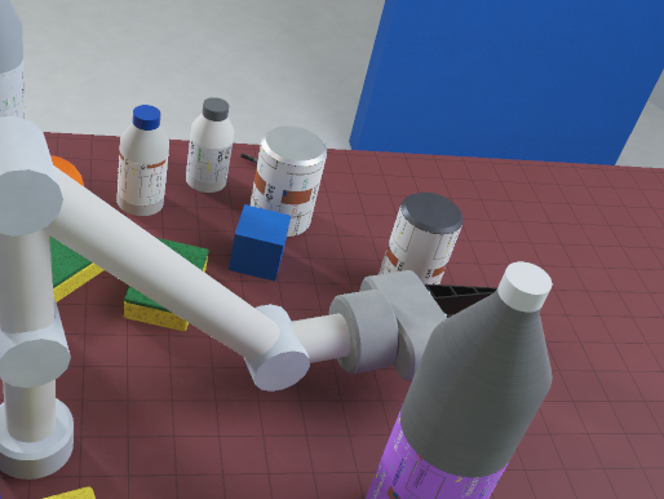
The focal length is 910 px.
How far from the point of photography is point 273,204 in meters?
1.018

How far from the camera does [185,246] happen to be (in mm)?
963

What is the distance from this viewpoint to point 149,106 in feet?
3.215

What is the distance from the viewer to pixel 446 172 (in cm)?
121.9

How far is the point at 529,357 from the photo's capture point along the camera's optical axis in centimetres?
59.9

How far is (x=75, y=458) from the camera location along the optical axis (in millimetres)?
774

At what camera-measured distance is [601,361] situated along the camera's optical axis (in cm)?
100.3

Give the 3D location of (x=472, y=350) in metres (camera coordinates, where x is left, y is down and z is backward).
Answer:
(-0.092, 0.067, -0.601)

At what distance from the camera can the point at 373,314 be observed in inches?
32.57

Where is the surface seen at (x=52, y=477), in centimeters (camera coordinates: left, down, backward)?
(23.8, 19.4, -75.5)
